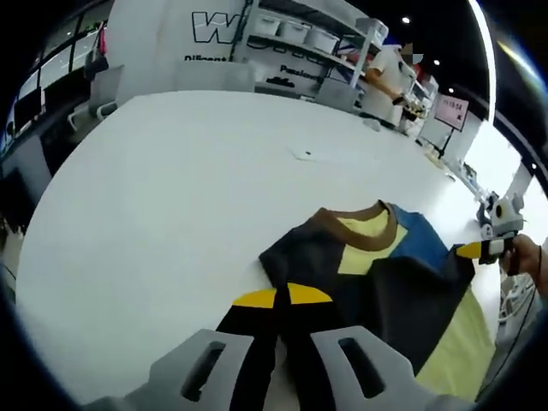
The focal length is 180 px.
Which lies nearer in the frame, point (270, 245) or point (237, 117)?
point (270, 245)

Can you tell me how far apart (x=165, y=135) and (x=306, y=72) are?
107.33 inches

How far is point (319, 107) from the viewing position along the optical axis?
790mm

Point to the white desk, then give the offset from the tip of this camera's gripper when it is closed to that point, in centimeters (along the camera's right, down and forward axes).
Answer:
(171, 188), offset (-11.3, -6.8, 4.9)

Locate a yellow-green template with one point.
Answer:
[454,342]

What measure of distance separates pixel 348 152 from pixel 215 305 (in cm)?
38.4

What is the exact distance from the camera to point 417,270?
0.145 metres

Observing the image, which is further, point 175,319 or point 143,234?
point 143,234

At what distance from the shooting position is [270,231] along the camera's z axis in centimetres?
16.5

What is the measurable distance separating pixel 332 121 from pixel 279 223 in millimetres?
574

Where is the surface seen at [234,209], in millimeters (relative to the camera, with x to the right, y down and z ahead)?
(-43, 4, 174)

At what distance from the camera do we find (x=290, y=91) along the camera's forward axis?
1.723m

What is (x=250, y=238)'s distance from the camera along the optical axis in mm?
154

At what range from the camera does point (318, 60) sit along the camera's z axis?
6.738 ft

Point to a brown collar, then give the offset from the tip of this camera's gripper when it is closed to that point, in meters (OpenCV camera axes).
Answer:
(352,229), offset (0.081, -0.024, 0.056)

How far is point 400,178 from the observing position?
366 mm

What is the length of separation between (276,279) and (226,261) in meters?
0.041

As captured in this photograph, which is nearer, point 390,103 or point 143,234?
point 143,234

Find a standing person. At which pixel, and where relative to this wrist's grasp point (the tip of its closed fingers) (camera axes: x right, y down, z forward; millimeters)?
(377, 73), offset (740, -1034, 809)

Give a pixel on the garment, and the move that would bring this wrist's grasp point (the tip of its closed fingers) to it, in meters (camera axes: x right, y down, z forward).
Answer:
(377, 274), offset (0.094, 0.013, 0.016)

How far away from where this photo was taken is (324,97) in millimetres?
1822

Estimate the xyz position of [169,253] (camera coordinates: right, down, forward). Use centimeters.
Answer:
(-8.6, 3.8, 12.2)
